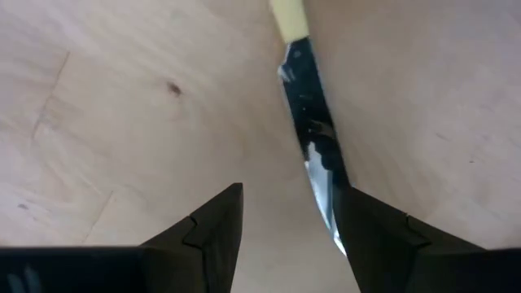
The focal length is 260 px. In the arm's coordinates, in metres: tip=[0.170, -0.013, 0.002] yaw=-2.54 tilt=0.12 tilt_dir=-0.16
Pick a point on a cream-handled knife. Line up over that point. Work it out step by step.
Cream-handled knife: pixel (313, 138)
Going straight down, the gripper lands at: (286, 183)
Offset right in the image ≈ 0.011 m
Offset up in the image ≈ 0.021 m
Image right, in the arm's axes = (cos(yaw), sin(yaw)) = (cos(-2.54), sin(-2.54)) = (-0.824, -0.566)
Image up, in the arm's axes = (-sin(yaw), cos(yaw)) = (0.566, -0.824)
Move = offset right × image right + offset up × image up = 0.011 × (-0.824, -0.566) + 0.021 × (0.566, -0.824) = (0.003, -0.024) m
Goal = tip + move = (0.170, -0.013) + (0.003, -0.024) = (0.173, -0.037) m
Distance to move = √(0.003² + (-0.024)²) = 0.024 m
Lined up before the move (within 0.02 m)? 0.024 ≥ 0.02, so no
